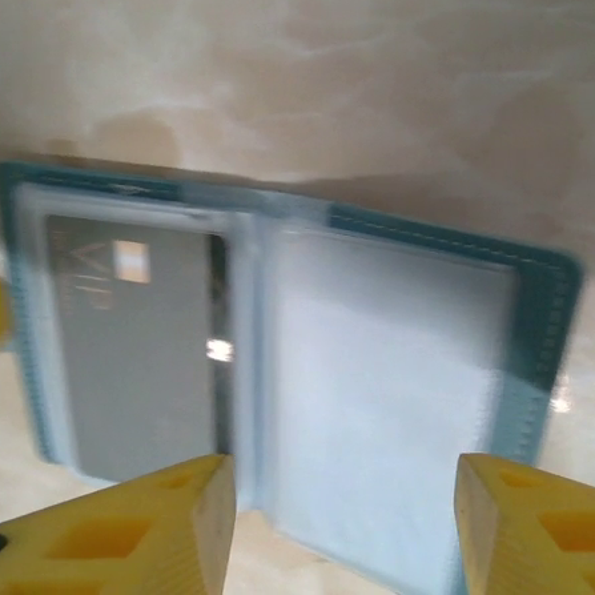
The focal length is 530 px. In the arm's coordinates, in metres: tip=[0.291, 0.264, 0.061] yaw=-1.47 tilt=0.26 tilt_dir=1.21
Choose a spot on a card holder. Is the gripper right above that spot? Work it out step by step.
Card holder: at (344, 348)
Spot straight below the gripper: (386, 359)
Offset right in the image ≈ -0.012 m
Offset up in the image ≈ 0.002 m
Image right, in the arm's axes = (cos(yaw), sin(yaw)) = (cos(-1.47), sin(-1.47)) = (0.101, -0.995)
Image up, in the arm's axes = (-sin(yaw), cos(yaw)) = (0.995, 0.101)
Move = offset right * image right + offset up * image up = -0.012 * (0.101, -0.995) + 0.002 * (0.995, 0.101) = (0.001, 0.012) m
Goal = tip + move = (0.291, 0.264) + (0.001, 0.012) = (0.292, 0.276) m
Distance to move = sqrt(0.001^2 + 0.012^2) = 0.012 m
Lined up (within 0.02 m)? 0.012 < 0.02, so yes
